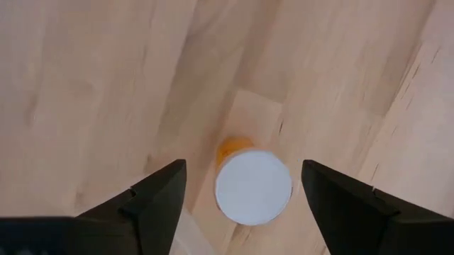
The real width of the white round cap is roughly 0.04 m.
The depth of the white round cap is 0.13 m.
